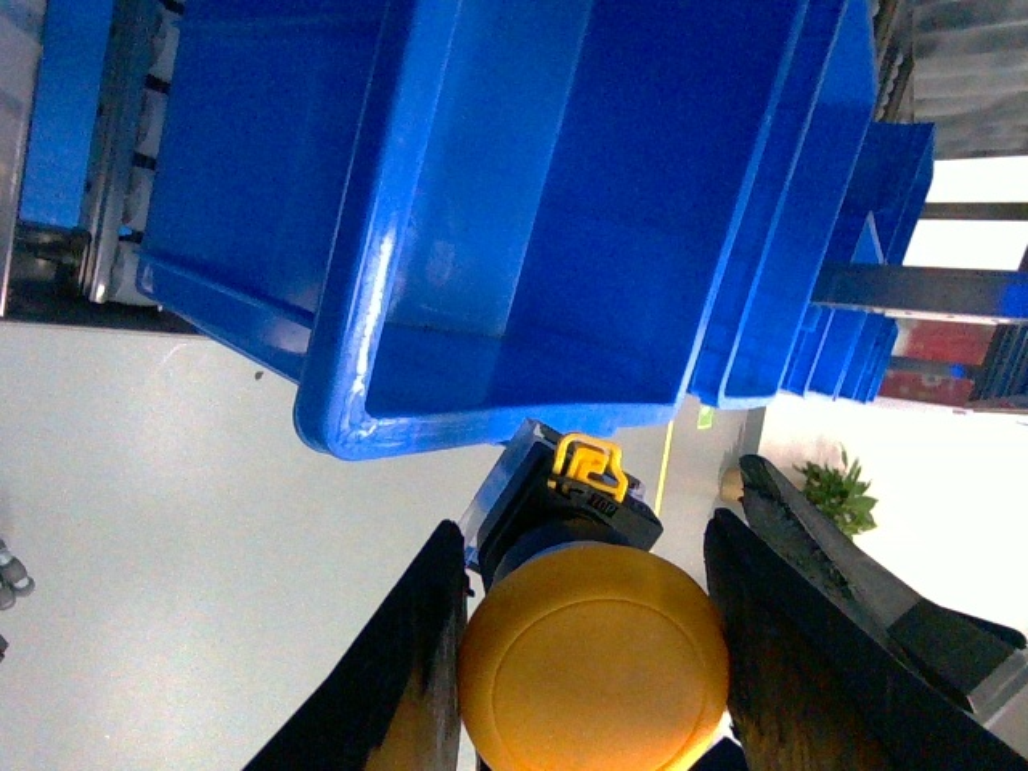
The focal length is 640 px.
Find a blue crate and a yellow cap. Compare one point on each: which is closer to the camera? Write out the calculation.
Blue crate: at (458, 216), depth ~ 48.0 cm
Yellow cap: at (595, 657), depth ~ 8.1 cm
Compare the depths: 8.1 < 48.0
Closer to the camera: yellow cap
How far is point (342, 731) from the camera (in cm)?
6.0
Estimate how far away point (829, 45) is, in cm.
53.6
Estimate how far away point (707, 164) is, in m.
0.487
